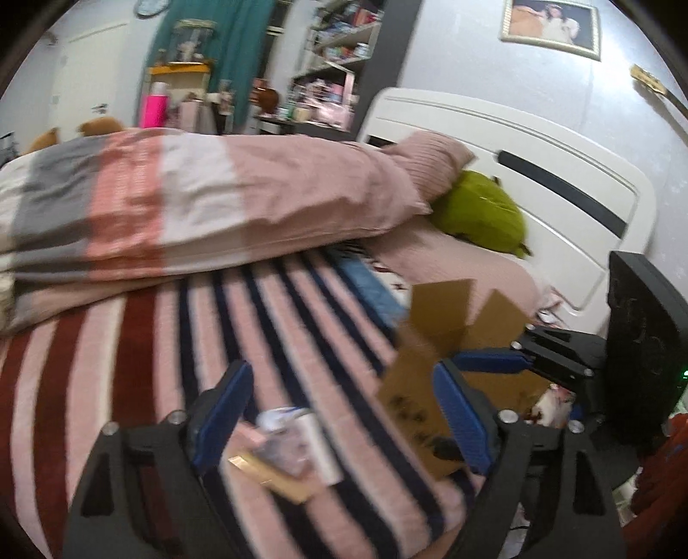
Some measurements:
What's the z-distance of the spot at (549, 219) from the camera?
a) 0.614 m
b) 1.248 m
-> a)
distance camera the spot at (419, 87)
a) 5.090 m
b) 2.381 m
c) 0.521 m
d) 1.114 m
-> d)
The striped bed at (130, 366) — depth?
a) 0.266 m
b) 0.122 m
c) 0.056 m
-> a)
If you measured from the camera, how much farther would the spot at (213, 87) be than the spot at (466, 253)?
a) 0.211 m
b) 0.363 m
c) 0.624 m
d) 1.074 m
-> d)
